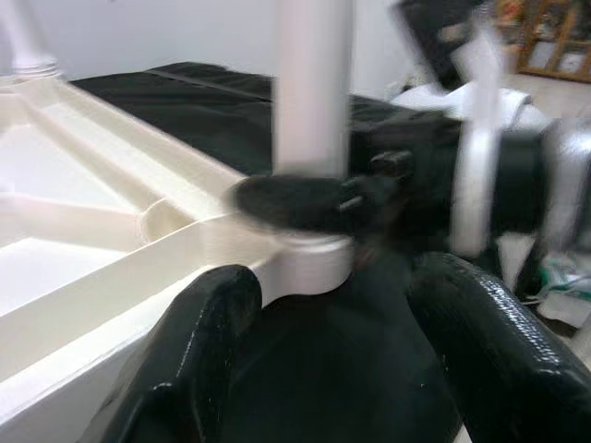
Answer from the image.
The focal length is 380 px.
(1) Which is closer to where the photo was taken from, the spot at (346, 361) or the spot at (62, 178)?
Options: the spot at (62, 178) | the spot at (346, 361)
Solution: the spot at (346, 361)
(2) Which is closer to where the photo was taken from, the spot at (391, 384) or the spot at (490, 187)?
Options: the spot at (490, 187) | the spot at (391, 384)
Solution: the spot at (490, 187)
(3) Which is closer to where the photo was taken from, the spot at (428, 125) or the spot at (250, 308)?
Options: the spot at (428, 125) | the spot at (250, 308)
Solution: the spot at (250, 308)
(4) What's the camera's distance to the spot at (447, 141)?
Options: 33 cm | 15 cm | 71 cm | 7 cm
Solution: 15 cm
